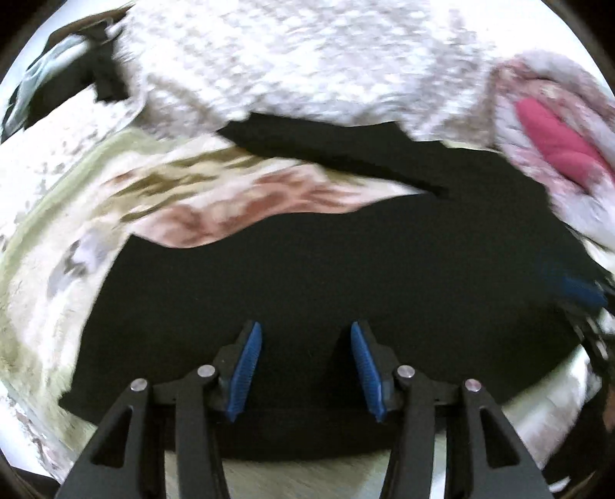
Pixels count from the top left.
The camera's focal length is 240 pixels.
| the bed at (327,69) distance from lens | 34.9 cm |
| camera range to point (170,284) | 14.3 cm |
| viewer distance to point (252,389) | 10.5 cm |
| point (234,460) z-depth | 8.0 cm |
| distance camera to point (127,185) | 21.8 cm |
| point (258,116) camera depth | 38.3 cm |
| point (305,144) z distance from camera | 29.3 cm |
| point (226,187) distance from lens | 26.1 cm |
